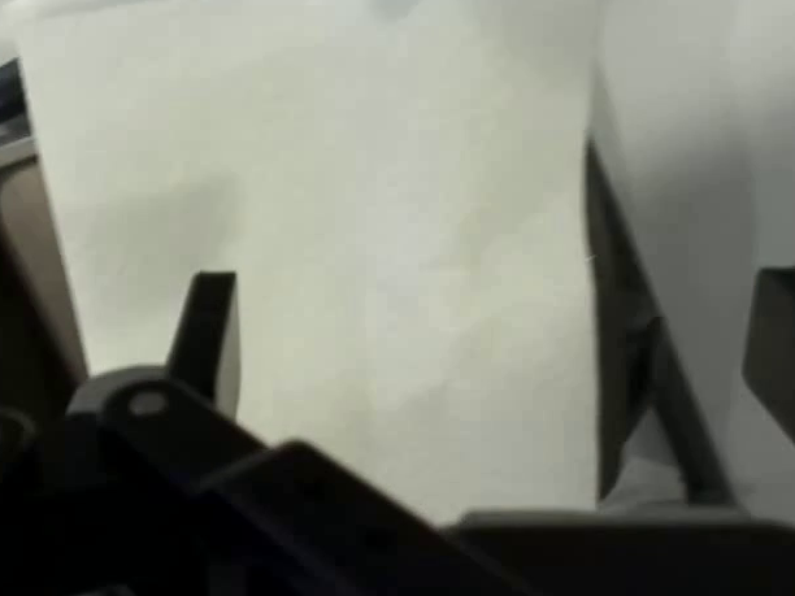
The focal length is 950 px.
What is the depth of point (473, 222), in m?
0.323
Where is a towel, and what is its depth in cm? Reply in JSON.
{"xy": [339, 194], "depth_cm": 31.8}
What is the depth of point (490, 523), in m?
0.098
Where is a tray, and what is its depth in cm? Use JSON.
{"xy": [1, 287], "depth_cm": 34.9}
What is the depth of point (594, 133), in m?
0.405
